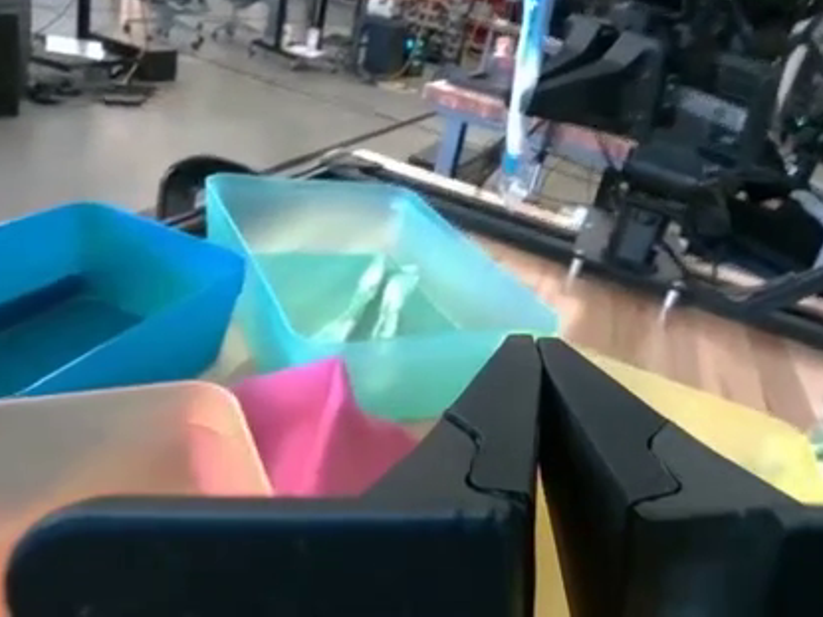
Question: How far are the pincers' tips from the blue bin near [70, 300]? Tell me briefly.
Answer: 0.421 meters in a straight line.

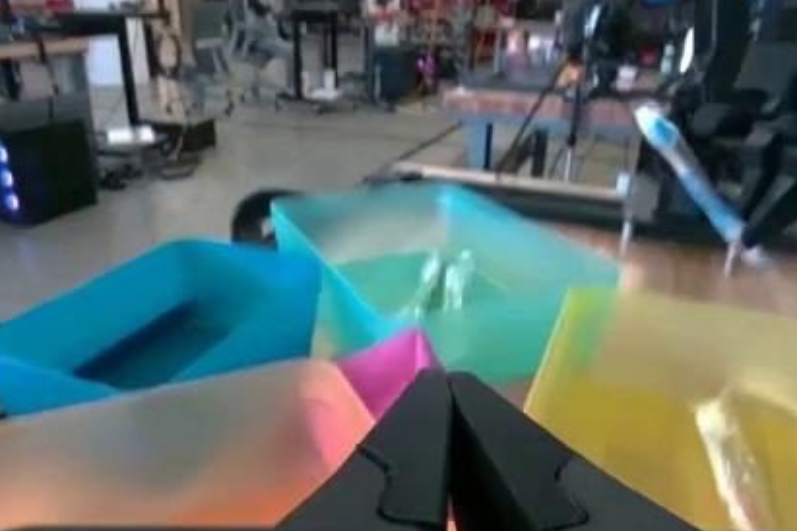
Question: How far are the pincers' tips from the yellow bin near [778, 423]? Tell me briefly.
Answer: 0.418 meters in a straight line.

